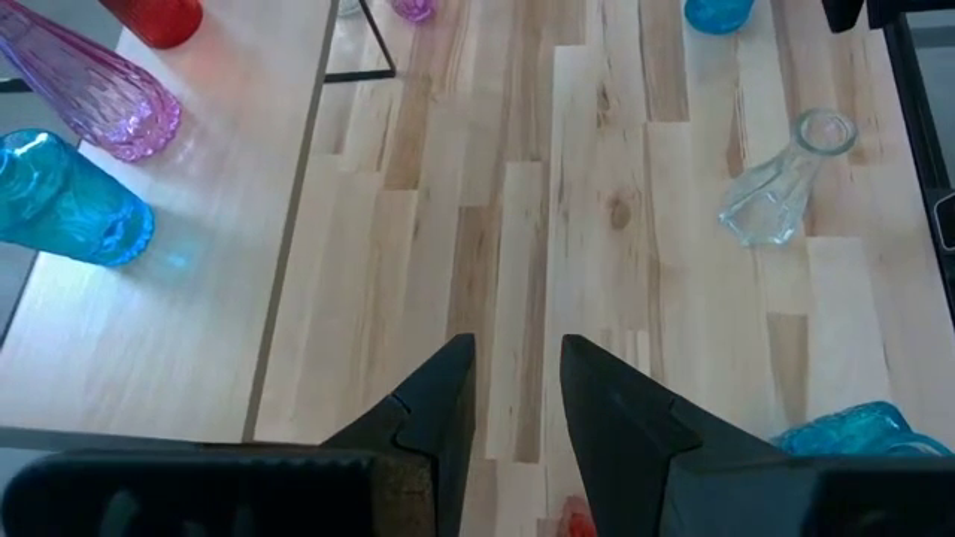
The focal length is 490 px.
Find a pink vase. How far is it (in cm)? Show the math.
Position in the image: (111, 102)
Endpoints: (60, 115), (99, 46)
Span in pixels = √((99 - 60)² + (115 - 46)²) = 79 px
Physical span ≈ 5.5 cm
Depth = focal length × physical span / span in pixels = 490 × 5.5 / 79 = 34.1 cm
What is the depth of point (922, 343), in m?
0.373
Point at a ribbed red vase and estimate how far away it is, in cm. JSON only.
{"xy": [164, 21], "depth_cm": 38.9}
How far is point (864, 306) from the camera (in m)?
0.389
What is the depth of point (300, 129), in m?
0.356
